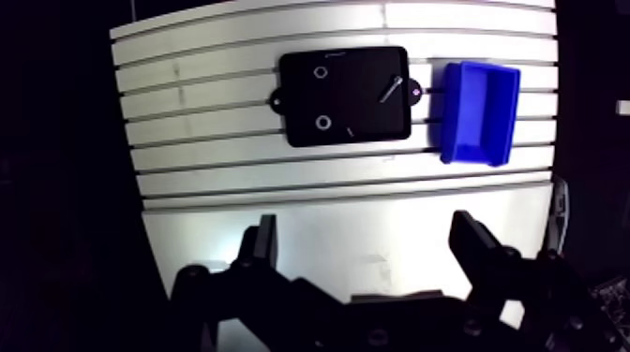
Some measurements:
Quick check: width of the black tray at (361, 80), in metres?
My estimate is 0.149m.
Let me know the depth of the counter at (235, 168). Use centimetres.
Somewhere near 61.1cm.
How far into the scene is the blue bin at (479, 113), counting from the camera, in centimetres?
Roughly 54.9cm.
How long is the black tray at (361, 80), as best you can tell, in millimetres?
It measures roughly 244mm.
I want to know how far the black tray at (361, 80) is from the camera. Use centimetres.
I'd say 54.0cm.
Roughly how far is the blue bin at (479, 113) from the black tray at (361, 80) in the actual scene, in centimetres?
It comes to 21.3cm.
